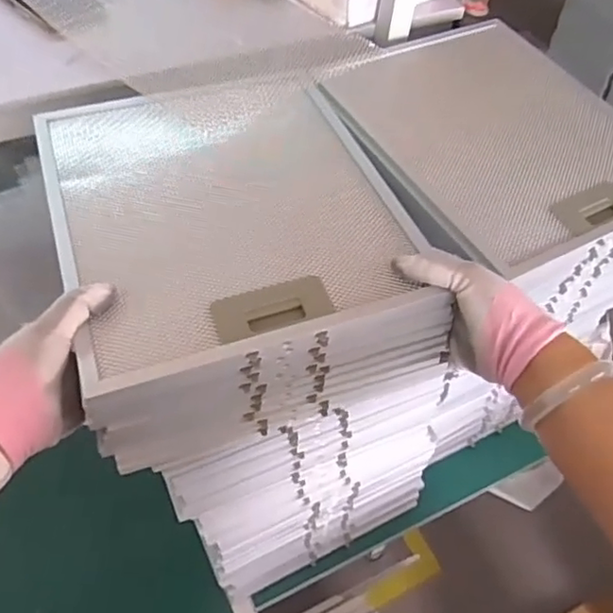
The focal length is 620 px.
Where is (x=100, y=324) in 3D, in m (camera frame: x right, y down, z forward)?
(-0.147, 0.013, 0.445)

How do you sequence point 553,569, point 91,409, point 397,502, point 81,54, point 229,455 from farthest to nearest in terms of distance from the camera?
point 553,569 > point 397,502 > point 81,54 > point 229,455 > point 91,409

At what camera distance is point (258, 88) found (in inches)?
25.02

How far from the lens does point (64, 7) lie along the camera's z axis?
70.0 centimetres

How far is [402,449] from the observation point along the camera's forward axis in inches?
28.33

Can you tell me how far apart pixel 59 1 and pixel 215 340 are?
1.650ft

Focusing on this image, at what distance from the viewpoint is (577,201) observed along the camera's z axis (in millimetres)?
588

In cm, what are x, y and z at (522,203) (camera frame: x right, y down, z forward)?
(27.1, -12.9, 77.0)

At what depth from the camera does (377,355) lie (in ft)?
1.628

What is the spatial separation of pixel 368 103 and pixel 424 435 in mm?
472

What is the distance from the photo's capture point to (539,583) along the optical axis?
1.461 meters

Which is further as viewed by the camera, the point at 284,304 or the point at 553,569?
the point at 553,569

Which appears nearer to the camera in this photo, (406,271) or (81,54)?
(406,271)

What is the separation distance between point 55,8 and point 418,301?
1.787 ft

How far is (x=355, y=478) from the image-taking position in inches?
27.29

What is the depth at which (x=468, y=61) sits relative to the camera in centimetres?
79.4

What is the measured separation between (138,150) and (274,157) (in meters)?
0.125

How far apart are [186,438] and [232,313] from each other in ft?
0.374

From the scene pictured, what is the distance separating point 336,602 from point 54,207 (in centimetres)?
72.7

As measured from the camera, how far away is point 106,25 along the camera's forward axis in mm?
697

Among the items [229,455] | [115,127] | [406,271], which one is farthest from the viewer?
[115,127]

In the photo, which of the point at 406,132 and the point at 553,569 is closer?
the point at 406,132

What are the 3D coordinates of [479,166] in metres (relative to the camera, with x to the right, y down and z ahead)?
(0.227, -0.184, 0.809)
